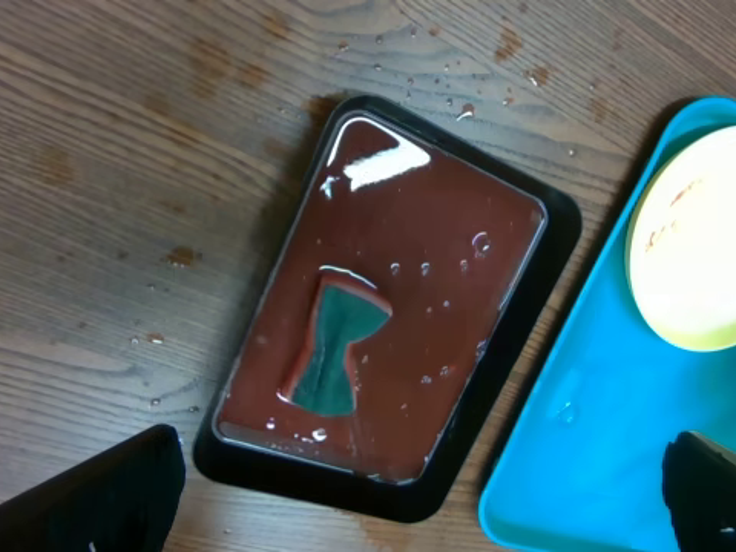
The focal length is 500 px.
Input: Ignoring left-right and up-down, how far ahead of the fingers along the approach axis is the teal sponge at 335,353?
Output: 232 millimetres
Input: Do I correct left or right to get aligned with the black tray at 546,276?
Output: Right
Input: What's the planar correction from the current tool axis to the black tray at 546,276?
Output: Right by 91 millimetres, down by 93 millimetres
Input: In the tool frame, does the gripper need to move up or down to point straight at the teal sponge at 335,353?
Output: Down
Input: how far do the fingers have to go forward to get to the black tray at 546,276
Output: 268 millimetres
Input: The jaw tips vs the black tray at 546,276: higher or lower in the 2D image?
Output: Lower
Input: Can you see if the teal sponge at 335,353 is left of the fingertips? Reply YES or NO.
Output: YES
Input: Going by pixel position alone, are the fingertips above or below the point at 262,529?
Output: Above
